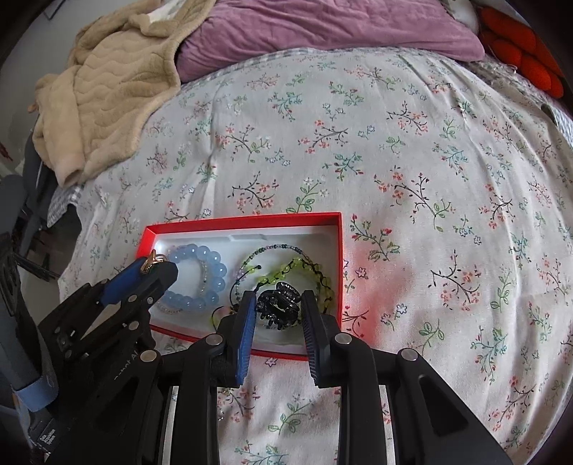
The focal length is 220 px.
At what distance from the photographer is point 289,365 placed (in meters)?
0.154

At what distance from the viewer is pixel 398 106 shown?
0.210 meters

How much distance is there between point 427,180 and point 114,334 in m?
0.278

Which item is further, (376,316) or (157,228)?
(157,228)

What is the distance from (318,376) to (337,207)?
0.160 meters

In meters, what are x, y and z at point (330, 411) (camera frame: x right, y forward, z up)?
(0.038, 0.128, -0.129)

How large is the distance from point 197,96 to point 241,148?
186 millimetres

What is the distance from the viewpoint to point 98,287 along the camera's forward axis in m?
0.131

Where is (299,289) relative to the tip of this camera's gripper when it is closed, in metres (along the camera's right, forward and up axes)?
(0.011, 0.016, 0.004)

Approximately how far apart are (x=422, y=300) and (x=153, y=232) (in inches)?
9.83

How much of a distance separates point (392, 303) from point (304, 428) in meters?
0.123

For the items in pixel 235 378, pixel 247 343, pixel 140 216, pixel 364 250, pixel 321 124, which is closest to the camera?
pixel 235 378

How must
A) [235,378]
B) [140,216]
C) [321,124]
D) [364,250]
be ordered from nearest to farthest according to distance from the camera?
1. [235,378]
2. [364,250]
3. [321,124]
4. [140,216]

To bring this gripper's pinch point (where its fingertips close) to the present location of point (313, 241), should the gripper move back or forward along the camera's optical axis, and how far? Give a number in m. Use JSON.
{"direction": "forward", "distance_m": 0.021}

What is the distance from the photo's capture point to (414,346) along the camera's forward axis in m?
0.129

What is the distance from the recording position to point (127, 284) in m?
0.144

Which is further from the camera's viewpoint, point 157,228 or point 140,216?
point 140,216

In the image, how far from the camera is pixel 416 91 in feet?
0.661

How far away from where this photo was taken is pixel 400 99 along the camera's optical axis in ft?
0.685

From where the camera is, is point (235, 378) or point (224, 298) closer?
point (235, 378)

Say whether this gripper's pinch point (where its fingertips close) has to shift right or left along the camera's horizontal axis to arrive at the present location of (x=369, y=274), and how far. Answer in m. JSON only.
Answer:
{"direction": "right", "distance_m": 0.072}

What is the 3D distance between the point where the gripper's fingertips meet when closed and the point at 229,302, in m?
0.045

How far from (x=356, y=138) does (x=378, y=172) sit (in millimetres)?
55

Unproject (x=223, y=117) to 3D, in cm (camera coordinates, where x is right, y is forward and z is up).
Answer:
(-8.2, 27.2, 17.9)

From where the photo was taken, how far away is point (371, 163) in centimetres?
20.2

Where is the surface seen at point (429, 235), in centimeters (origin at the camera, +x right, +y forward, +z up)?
(12.9, 16.1, 0.6)

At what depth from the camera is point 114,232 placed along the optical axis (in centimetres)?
29.1
